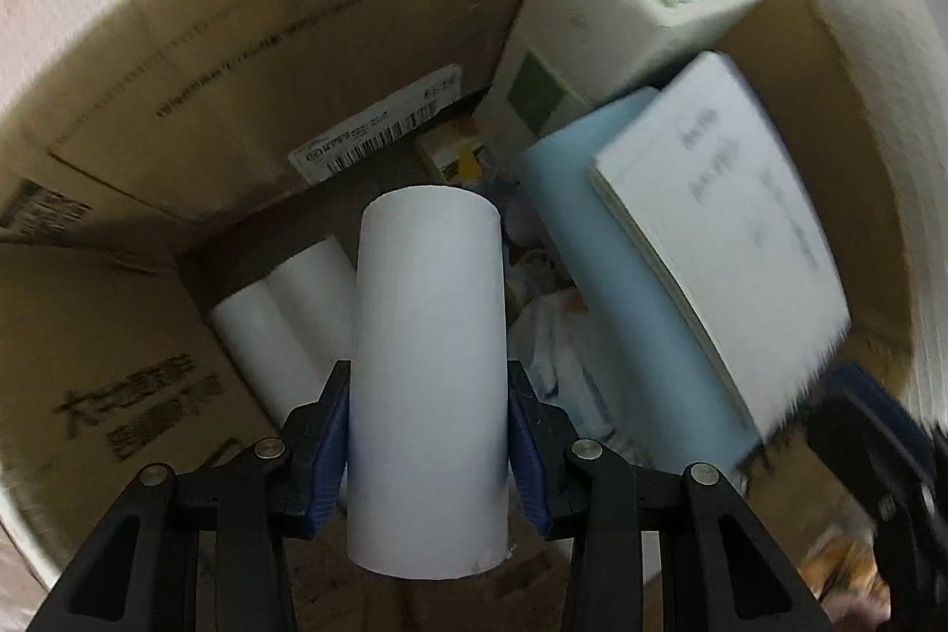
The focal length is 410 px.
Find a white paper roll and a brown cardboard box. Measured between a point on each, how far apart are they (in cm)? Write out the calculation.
White paper roll: pixel (429, 384), depth ≈ 9.3 cm
Brown cardboard box: pixel (162, 131), depth ≈ 9.6 cm
Gap in the image plane ≈ 10.7 cm
Depth gap = 9.6 - 9.3 = 0.3 cm
Distance = sqrt(gap in the image plane^2 + depth gap^2) = sqrt(10.7^2 + 0.3^2) = 10.7 cm
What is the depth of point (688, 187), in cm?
12.1
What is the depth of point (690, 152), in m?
0.121
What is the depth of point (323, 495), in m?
0.074
